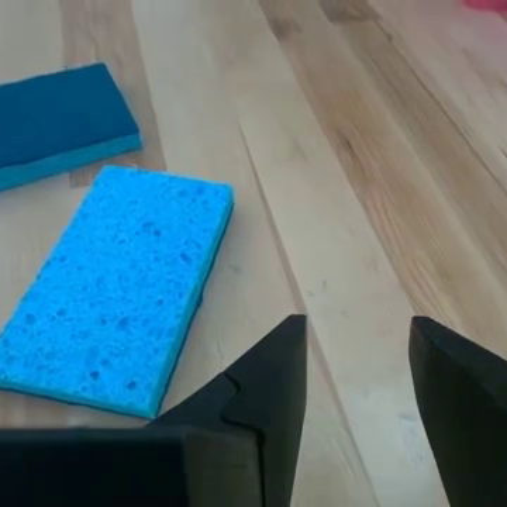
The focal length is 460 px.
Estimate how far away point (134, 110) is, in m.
0.269
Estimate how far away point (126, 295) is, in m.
0.181
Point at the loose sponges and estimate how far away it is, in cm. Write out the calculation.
Position in the image: (111, 295)
Opposite edges: (46, 261), (194, 316)
Size in the image = √((194 − 46)² + (316 − 261)²) = 158 px
Physical size ≈ 6.7 cm
Distance from the camera = focal length × physical size ÷ size in the image = 460 × 6.7 ÷ 158 = 19.5 cm
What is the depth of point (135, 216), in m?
0.204
